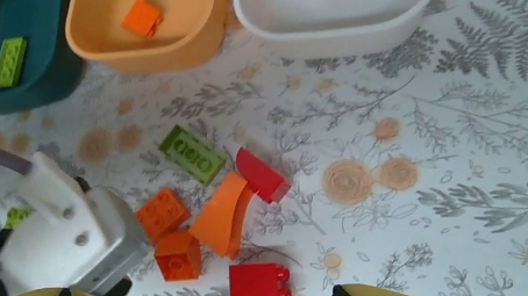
[request] If this photo were printed as a transparency, would the orange oblong brick at pixel (x=177, y=253) appear on the right or left when viewed face-down?
[reply] right
[request] Would cropping away the left half of the photo leave the orange lego at pixel (x=143, y=19) in it?
[reply] no
